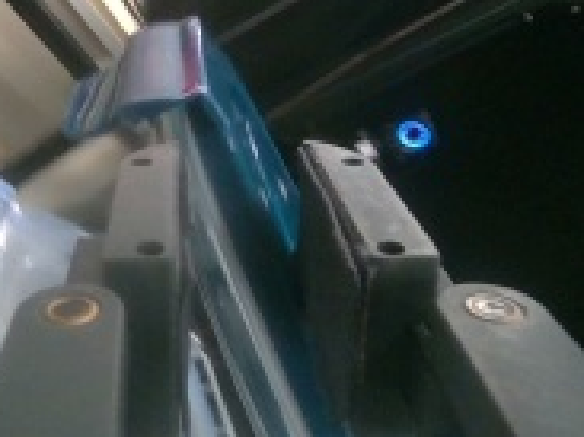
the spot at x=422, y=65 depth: 1.4 meters.
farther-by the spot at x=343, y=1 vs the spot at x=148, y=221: 1.3 meters.
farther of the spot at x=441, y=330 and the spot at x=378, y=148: The spot at x=378, y=148.
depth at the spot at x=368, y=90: 1.4 meters.
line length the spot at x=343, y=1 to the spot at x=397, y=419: 1.3 meters.
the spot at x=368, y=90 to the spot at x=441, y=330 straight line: 1.4 meters.
